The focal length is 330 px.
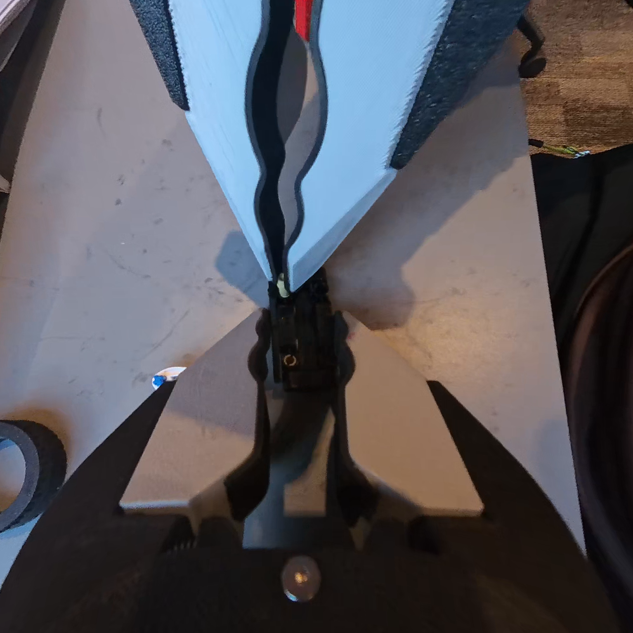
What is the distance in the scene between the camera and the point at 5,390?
0.458 ft

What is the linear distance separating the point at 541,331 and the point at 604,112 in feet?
4.47

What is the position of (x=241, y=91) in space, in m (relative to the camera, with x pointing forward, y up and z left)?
(0.090, 0.056, 0.020)

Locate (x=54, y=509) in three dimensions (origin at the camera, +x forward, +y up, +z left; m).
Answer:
(0.057, -0.037, 0.050)

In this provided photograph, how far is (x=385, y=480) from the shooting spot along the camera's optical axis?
65mm

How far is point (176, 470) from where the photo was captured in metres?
0.07

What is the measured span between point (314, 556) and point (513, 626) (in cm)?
2.8

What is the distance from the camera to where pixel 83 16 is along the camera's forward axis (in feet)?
0.69

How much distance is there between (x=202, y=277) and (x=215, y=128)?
0.249 ft

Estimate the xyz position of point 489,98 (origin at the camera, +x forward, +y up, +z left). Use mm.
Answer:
(198, 117, -93)

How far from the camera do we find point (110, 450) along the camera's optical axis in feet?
0.23

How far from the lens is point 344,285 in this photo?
161mm

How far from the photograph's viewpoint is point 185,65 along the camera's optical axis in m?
0.09

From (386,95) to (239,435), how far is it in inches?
3.33

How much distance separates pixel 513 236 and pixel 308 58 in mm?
149

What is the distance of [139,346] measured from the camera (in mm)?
149

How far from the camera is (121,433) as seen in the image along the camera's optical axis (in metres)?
0.07
